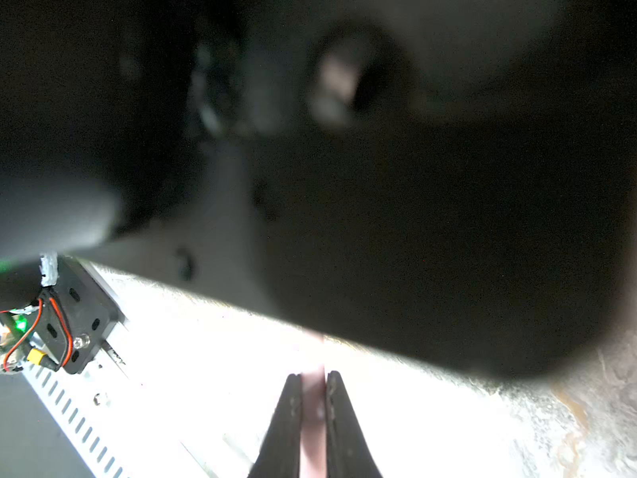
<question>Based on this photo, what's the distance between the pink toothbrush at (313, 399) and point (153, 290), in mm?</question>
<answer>Straight line: 217 mm.</answer>
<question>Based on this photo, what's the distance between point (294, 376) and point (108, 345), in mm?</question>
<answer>Straight line: 252 mm.</answer>
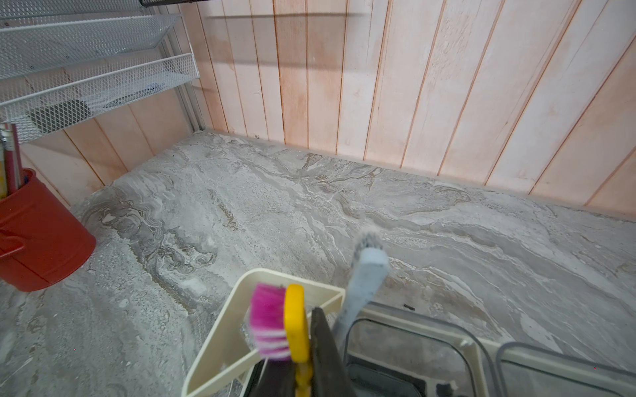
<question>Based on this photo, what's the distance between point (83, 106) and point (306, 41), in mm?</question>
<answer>Straight line: 394 mm.</answer>
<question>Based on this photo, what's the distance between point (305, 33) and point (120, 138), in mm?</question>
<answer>Straight line: 445 mm.</answer>
